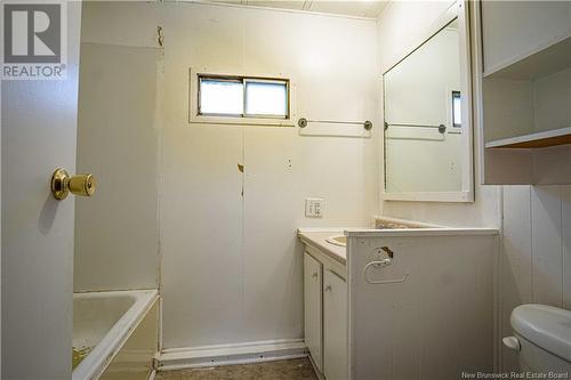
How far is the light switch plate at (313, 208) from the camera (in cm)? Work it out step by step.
Edges: (314, 198), (314, 218)
True size ≈ 13.7 cm
Size in the image = 218 - 198 = 20 px
Focal length ≈ 290 px
Distance from the camera = focal length * true size / size in the image = 290 * 13.7 / 20 = 198.7 cm
